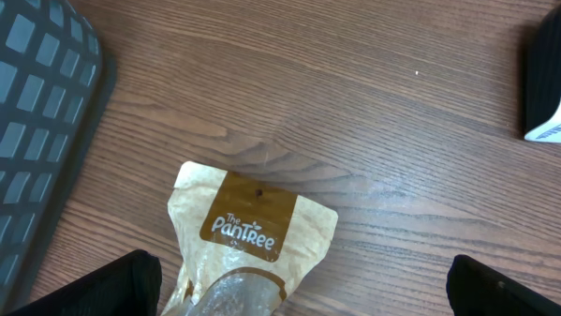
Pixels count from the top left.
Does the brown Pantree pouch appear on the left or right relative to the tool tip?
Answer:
Left
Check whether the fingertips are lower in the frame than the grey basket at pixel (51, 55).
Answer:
Yes
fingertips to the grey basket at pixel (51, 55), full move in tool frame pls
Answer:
187 mm left / 44 mm up / 166 mm forward
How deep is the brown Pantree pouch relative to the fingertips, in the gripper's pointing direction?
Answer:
130 mm
